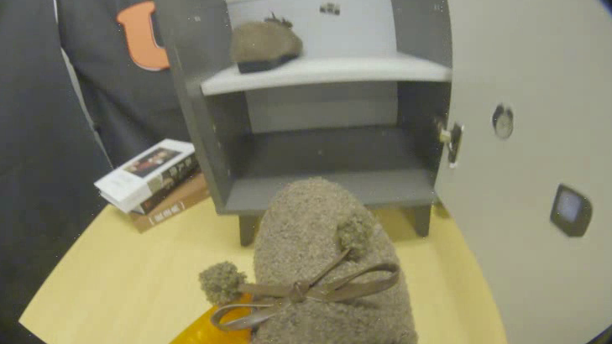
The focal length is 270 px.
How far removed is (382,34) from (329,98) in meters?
0.218

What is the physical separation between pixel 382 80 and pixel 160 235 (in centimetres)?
65.6

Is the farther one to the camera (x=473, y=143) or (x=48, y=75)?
(x=48, y=75)

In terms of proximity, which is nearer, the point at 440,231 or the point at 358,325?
the point at 358,325

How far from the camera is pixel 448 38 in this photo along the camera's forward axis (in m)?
0.294

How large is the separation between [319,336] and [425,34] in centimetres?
47.4

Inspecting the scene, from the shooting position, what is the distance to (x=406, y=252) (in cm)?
45.9

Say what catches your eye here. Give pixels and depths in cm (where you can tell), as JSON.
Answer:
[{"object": "fuzzy brown shoe", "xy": [319, 263]}, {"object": "dark grey shoe cabinet", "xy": [305, 67], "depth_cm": 36.1}, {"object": "orange mat", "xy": [213, 340]}]

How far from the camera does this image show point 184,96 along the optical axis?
1.006 ft

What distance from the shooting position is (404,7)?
392 millimetres

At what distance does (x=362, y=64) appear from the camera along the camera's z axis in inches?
14.31

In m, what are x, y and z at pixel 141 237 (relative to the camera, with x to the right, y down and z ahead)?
(-0.378, 0.178, 0.529)

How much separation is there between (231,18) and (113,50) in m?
0.492

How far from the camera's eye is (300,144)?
1.925 feet

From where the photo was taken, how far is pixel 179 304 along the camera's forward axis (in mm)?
360

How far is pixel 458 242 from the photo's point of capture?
465 millimetres

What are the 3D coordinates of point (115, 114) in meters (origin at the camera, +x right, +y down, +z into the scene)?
(-0.652, -0.241, 0.751)

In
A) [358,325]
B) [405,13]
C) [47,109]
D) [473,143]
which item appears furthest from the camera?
[47,109]
